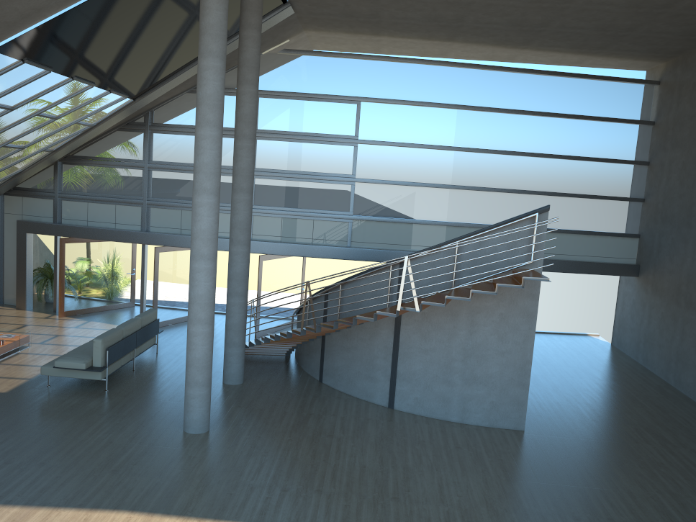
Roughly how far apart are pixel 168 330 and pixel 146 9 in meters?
7.87

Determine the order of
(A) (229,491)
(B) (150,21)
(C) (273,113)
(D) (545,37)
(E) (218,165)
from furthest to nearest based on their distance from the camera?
(C) (273,113)
(D) (545,37)
(B) (150,21)
(E) (218,165)
(A) (229,491)

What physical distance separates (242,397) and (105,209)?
724 cm

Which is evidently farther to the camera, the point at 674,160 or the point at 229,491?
the point at 674,160

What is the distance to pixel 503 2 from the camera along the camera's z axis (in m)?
11.4

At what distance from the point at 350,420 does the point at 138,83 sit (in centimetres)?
788

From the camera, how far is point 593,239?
1583 cm

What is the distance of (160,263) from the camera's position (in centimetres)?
1516

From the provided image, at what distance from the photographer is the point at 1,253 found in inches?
650

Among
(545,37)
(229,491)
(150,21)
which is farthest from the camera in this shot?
(545,37)

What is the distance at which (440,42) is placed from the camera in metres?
14.7

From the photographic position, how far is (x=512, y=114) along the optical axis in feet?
49.9

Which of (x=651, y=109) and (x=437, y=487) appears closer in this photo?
(x=437, y=487)

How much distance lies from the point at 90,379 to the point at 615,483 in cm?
824

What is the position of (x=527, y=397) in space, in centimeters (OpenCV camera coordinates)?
(287, 218, 1025)

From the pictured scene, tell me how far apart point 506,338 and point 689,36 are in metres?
7.59

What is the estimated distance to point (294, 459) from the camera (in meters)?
8.64

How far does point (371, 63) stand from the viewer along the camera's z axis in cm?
1479

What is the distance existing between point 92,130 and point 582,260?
39.4 ft

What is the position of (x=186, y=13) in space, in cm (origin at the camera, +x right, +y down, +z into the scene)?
(-265, -405, 1046)

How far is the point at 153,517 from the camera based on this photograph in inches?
272

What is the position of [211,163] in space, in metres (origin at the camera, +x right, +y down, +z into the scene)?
(-1.88, -1.34, 8.80)
